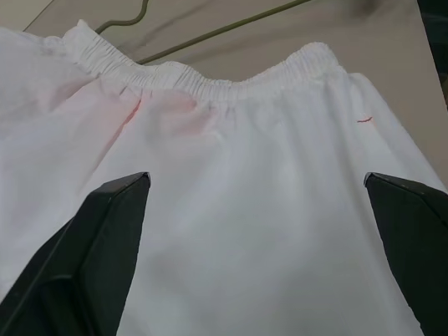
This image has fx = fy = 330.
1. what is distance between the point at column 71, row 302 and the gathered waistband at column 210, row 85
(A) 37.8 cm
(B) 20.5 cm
(B)
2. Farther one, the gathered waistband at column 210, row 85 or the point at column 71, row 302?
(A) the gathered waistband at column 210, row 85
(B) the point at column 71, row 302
(A)
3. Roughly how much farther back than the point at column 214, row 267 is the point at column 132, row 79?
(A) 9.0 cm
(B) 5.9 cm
(A)
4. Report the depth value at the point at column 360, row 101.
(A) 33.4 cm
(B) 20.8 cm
(B)
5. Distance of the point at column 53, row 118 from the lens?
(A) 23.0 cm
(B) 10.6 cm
(A)
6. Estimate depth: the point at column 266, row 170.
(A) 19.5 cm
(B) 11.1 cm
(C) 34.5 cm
(A)
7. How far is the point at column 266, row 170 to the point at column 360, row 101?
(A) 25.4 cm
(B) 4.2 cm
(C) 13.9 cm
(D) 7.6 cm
(D)
